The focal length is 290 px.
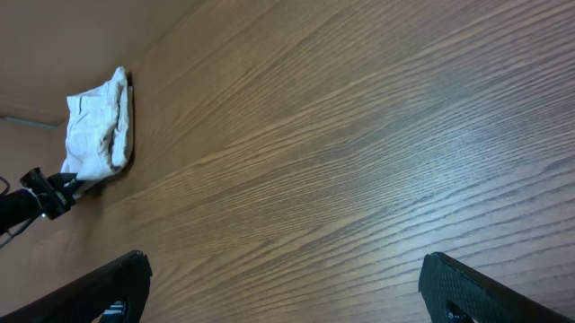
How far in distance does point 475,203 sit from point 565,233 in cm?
6.3

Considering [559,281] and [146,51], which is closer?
[559,281]

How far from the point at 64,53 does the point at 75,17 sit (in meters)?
0.125

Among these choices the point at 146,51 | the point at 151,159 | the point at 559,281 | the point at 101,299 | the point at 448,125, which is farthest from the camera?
the point at 146,51

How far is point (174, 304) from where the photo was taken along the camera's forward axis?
45.5 cm

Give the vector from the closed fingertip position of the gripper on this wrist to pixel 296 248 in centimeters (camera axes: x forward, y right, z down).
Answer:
(26.6, 1.4, 7.4)

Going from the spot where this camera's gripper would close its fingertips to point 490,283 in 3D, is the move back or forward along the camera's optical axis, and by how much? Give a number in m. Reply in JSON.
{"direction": "back", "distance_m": 0.025}

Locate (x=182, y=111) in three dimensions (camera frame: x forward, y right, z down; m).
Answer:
(0.570, -0.200, -0.095)

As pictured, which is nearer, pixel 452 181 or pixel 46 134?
pixel 452 181

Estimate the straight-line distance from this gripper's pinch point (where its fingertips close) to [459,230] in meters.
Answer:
0.241

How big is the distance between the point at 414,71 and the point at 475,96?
7.0 centimetres

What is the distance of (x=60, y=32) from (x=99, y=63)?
4.16 inches

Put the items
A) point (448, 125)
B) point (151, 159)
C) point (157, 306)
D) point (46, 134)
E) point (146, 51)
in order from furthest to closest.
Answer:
point (46, 134) → point (146, 51) → point (151, 159) → point (157, 306) → point (448, 125)

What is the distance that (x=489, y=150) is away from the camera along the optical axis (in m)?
0.271

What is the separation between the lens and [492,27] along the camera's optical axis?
0.295 meters

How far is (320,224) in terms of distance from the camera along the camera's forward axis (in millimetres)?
350

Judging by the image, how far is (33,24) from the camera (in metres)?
0.611

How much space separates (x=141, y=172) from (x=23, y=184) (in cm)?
21.6

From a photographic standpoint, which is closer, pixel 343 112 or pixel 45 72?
pixel 343 112

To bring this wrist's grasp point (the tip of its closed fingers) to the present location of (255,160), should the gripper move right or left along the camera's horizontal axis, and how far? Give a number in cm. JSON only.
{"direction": "left", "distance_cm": 4.3}

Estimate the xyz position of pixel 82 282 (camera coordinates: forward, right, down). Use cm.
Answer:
(6.8, -4.8, 2.9)

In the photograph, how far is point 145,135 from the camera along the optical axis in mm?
628

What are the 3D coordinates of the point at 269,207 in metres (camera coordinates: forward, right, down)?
(0.399, -0.022, 0.065)

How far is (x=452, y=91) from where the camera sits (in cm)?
30.2

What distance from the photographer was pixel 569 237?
22.8cm

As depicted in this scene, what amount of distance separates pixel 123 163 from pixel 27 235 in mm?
545

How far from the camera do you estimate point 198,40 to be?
60.1cm
